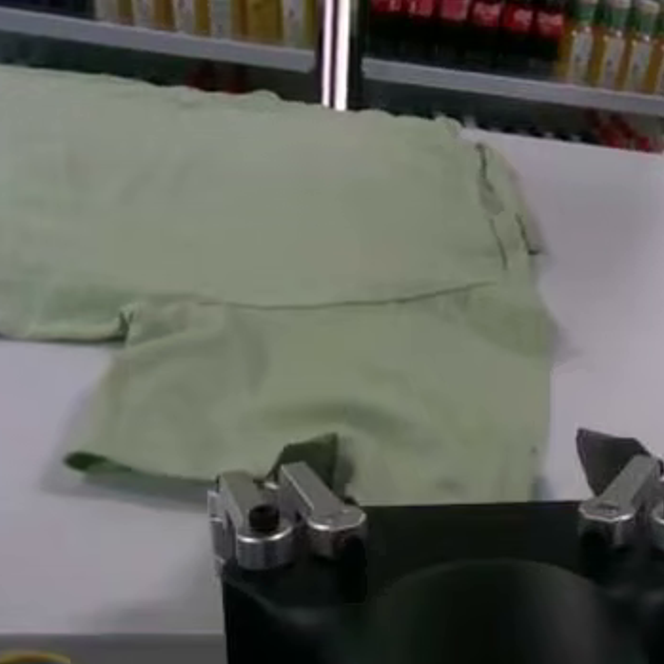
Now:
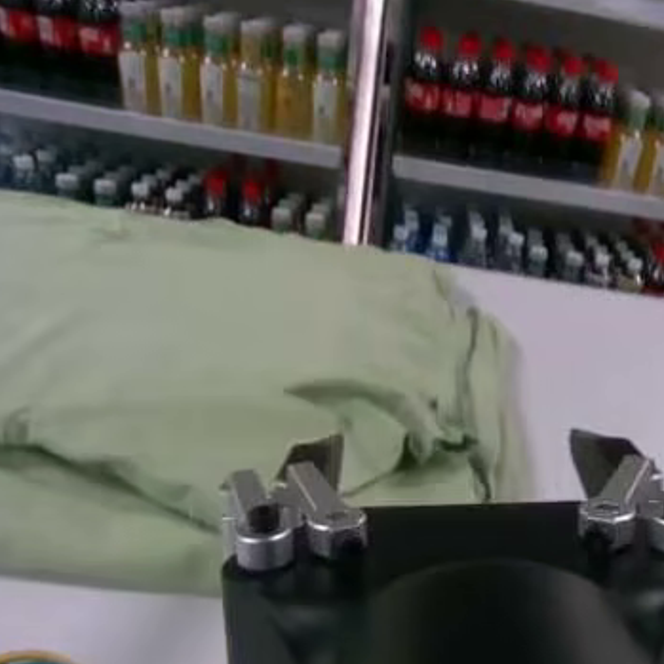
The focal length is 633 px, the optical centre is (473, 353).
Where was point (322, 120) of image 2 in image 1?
[293, 24]
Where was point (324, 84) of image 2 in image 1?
out of view
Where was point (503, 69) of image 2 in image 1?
out of view
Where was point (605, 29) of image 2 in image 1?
out of view
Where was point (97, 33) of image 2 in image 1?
out of view
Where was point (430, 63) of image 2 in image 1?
out of view
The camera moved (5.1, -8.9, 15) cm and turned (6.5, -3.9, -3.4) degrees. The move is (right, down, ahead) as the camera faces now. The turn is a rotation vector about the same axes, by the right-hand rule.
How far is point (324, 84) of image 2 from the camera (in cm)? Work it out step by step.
Match in image 1: out of view, so can't triangulate
Depth ≈ 120.8 cm
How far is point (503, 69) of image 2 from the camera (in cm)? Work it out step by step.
Match in image 1: out of view, so can't triangulate
Depth ≈ 122.5 cm
